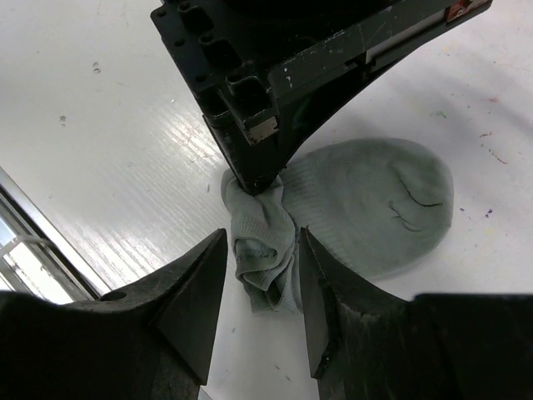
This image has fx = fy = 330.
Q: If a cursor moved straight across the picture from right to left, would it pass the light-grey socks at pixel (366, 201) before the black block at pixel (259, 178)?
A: Yes.
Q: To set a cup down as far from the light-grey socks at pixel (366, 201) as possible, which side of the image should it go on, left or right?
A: Left.
